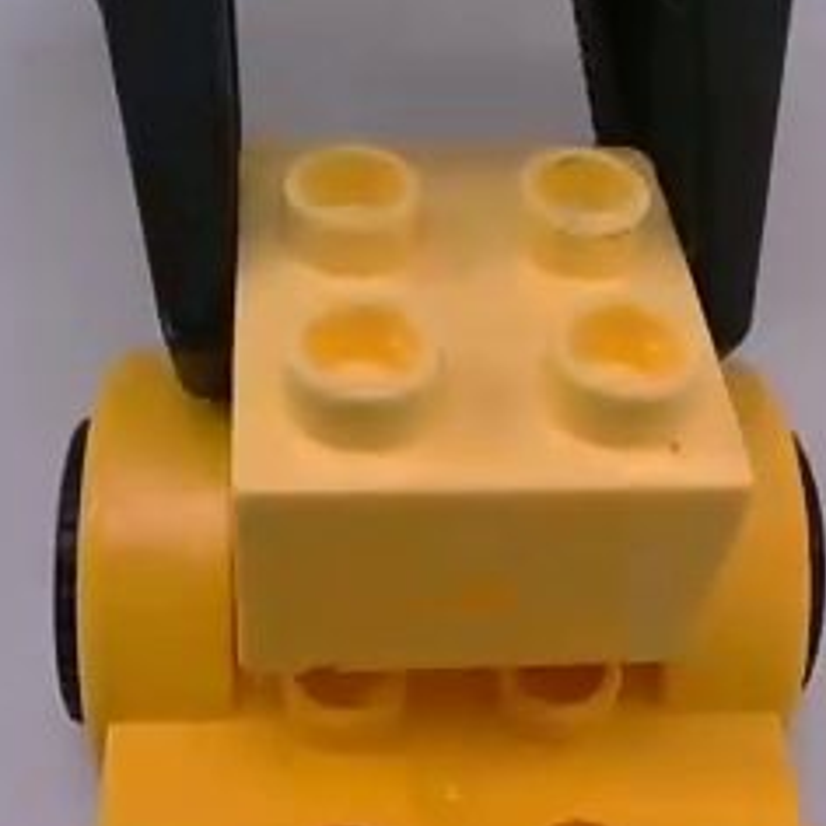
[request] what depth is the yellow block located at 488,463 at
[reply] Close to 3.4 inches.
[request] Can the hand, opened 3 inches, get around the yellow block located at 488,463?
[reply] yes
